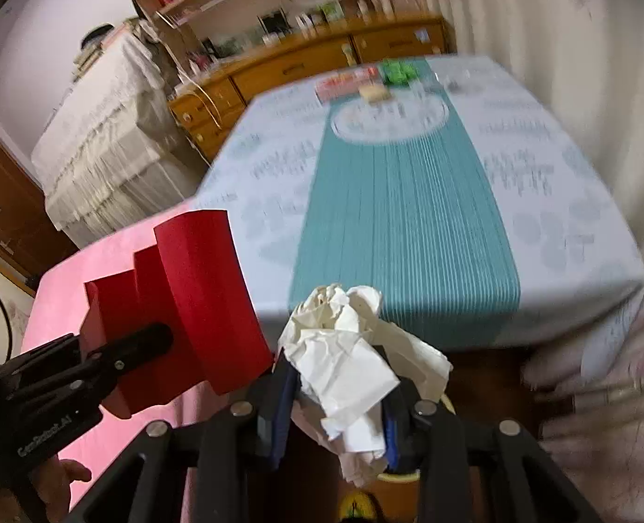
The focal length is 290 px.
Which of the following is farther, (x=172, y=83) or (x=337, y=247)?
(x=172, y=83)

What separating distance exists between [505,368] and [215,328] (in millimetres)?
883

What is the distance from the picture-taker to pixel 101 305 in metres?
0.127

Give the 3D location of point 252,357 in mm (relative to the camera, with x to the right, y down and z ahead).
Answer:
(-34, 46, 131)

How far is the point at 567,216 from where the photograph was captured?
231mm

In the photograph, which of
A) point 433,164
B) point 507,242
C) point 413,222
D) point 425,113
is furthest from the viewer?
point 425,113

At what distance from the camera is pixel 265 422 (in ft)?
0.232

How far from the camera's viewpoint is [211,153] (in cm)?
126.5

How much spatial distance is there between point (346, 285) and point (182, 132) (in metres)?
1.363

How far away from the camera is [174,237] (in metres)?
0.121

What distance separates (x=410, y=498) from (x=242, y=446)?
0.860 metres

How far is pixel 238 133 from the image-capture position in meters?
0.593

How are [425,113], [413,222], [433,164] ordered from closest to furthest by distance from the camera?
[413,222], [433,164], [425,113]

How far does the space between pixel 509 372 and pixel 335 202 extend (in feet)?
2.497

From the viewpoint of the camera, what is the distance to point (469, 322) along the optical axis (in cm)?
25.3

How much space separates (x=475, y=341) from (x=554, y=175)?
0.240m

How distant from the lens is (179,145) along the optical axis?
1.219 meters

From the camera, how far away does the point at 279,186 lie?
0.411 meters

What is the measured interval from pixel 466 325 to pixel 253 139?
51.7 cm

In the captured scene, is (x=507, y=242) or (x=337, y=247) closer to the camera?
(x=507, y=242)

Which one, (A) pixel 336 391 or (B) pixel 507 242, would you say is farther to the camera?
(B) pixel 507 242

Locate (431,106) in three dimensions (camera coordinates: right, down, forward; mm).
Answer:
(187, -274, 418)

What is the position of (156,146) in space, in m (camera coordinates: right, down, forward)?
(-0.781, -0.553, 1.110)
